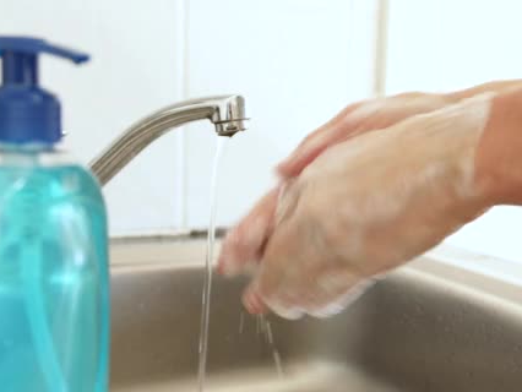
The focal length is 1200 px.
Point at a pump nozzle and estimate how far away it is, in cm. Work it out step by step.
Location: (22, 93)
Edge pixels: (16, 142), (28, 37)
Apparent span = √((28 − 16)² + (142 − 37)²) = 106 px
Real span ≈ 4.8 cm
Distance from the camera = focal length × real span ÷ apparent span = 1200 × 4.8 ÷ 106 = 54.3 cm
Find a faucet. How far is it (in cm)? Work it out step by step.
Location: (164, 123)
Edge pixels: (90, 164), (243, 99)
Apparent span = √((243 − 90)² + (164 − 99)²) = 166 px
Real span ≈ 11.3 cm
Distance from the camera = focal length × real span ÷ apparent span = 1200 × 11.3 ÷ 166 = 81.7 cm
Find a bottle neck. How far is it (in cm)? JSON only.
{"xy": [18, 147], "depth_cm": 54.6}
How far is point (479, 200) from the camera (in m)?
0.610
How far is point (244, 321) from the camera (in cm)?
107.7
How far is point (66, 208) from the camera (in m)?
0.556
